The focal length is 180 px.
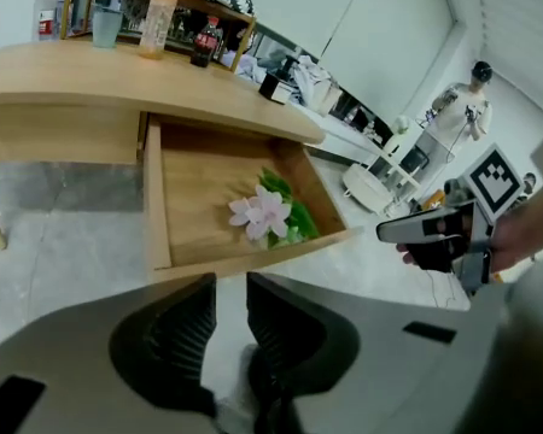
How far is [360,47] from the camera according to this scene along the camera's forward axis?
1.10 meters

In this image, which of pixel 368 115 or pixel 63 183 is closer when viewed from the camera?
pixel 63 183

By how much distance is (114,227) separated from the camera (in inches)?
16.94

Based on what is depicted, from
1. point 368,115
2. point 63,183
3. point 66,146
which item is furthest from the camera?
point 368,115

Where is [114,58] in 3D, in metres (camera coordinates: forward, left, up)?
(0.205, 0.325, 0.336)

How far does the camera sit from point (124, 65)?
0.662 ft

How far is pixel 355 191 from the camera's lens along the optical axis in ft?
4.69

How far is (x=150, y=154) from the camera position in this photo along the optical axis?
0.591 feet

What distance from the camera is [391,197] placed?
1.50m

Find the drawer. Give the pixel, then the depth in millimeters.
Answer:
(208,203), 278 millimeters

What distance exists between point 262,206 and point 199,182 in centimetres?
11.4

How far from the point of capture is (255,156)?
1.327 feet

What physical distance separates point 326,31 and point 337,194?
1229 mm

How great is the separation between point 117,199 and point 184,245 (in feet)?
1.58

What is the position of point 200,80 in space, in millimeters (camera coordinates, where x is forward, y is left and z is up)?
(318, 149, 309)

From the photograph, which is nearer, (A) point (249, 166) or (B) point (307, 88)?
(A) point (249, 166)

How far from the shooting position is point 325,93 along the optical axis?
1153mm

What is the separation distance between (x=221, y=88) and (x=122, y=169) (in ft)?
1.75
